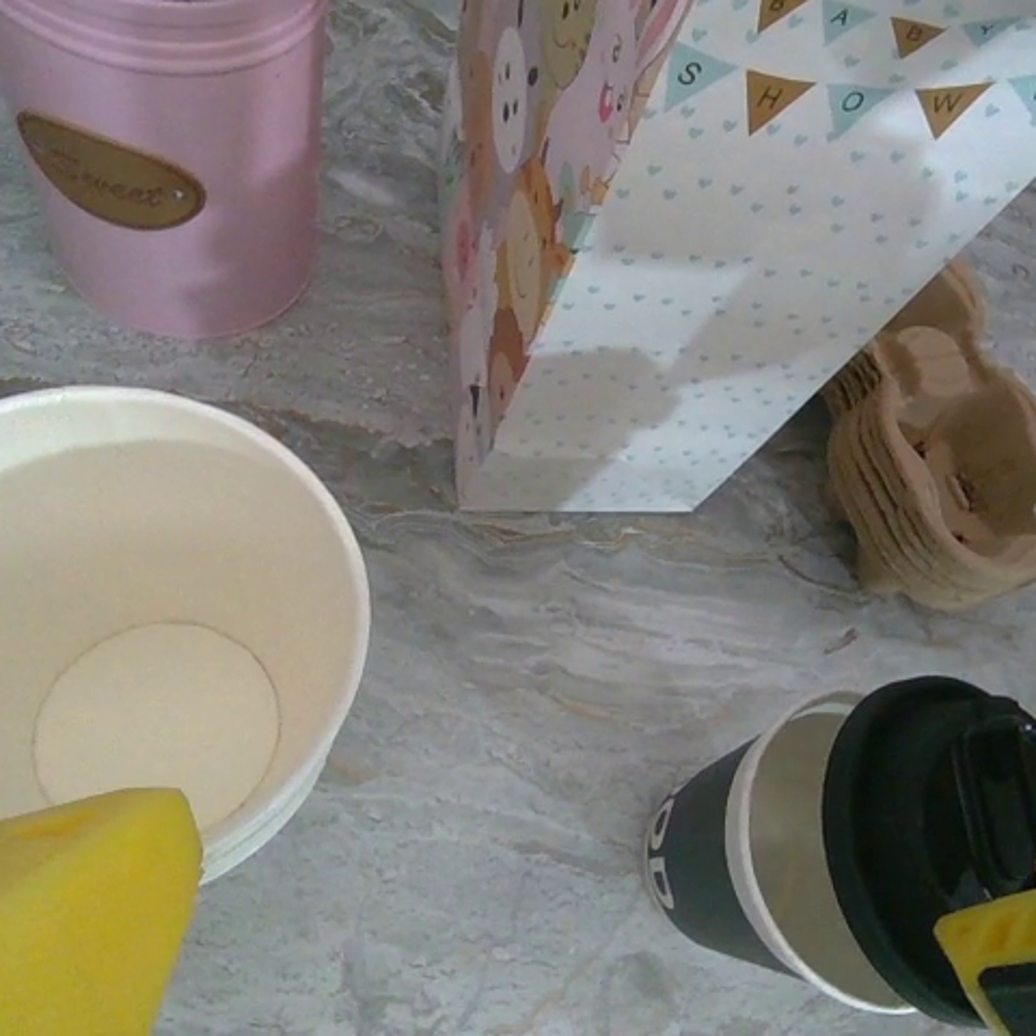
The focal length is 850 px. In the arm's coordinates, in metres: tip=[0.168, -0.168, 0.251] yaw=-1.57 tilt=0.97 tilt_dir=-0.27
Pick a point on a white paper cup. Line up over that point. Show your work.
White paper cup: pixel (137, 594)
Where the gripper would land: (372, 916)
Gap right in the image ~ -0.080 m
Gap up in the image ~ 0.072 m
Image right, in the arm's axes = (cos(yaw), sin(yaw)) = (cos(-1.57), sin(-1.57)) = (0.001, -1.000)
Image up, in the arm's axes = (-sin(yaw), cos(yaw)) = (1.000, 0.001)
Move = gap right * image right + gap up * image up = -0.080 * (0.001, -1.000) + 0.072 * (1.000, 0.001) = (0.072, 0.080) m
Goal = tip + move = (0.168, -0.168) + (0.072, 0.080) = (0.240, -0.088) m
Length of the move = sqrt(0.072**2 + 0.080**2) = 0.108 m
Lined up before the move (within 0.02 m)? 0.108 >= 0.02, so no
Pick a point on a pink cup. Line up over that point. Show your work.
Pink cup: pixel (167, 113)
Where the gripper would land: (372, 916)
Gap right in the image ~ -0.102 m
Gap up in the image ~ 0.214 m
Image right, in the arm's axes = (cos(yaw), sin(yaw)) = (cos(-1.57), sin(-1.57)) = (0.001, -1.000)
Image up, in the arm's axes = (-sin(yaw), cos(yaw)) = (1.000, 0.001)
Move = gap right * image right + gap up * image up = -0.102 * (0.001, -1.000) + 0.214 * (1.000, 0.001) = (0.214, 0.102) m
Goal = tip + move = (0.168, -0.168) + (0.214, 0.102) = (0.382, -0.066) m
Length of the move = sqrt(0.214**2 + 0.102**2) = 0.237 m
Lined up before the move (within 0.02 m)? 0.237 >= 0.02, so no
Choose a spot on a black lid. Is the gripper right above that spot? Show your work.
Black lid: pixel (944, 775)
Where the gripper would land: (372, 916)
Gap right in the image ~ 0.123 m
Gap up in the image ~ 0.029 m
Image right, in the arm's axes = (cos(yaw), sin(yaw)) = (cos(-1.57), sin(-1.57)) = (0.001, -1.000)
Image up, in the arm's axes = (-sin(yaw), cos(yaw)) = (1.000, 0.001)
Move = gap right * image right + gap up * image up = 0.123 * (0.001, -1.000) + 0.029 * (1.000, 0.001) = (0.029, -0.123) m
Goal = tip + move = (0.168, -0.168) + (0.029, -0.123) = (0.197, -0.291) m
Length of the move = sqrt(0.029**2 + (-0.123)**2) = 0.126 m
Lined up (within 0.02 m)? 0.126 >= 0.02, so no
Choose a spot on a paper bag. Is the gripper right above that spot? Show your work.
Paper bag: pixel (665, 275)
Where the gripper would land: (372, 916)
Gap right in the image ~ 0.043 m
Gap up in the image ~ 0.160 m
Image right, in the arm's axes = (cos(yaw), sin(yaw)) = (cos(-1.57), sin(-1.57)) = (0.001, -1.000)
Image up, in the arm's axes = (-sin(yaw), cos(yaw)) = (1.000, 0.001)
Move = gap right * image right + gap up * image up = 0.043 * (0.001, -1.000) + 0.160 * (1.000, 0.001) = (0.160, -0.043) m
Goal = tip + move = (0.168, -0.168) + (0.160, -0.043) = (0.328, -0.211) m
Length of the move = sqrt(0.160**2 + (-0.043)**2) = 0.166 m
Lined up (within 0.02 m)? 0.166 >= 0.02, so no
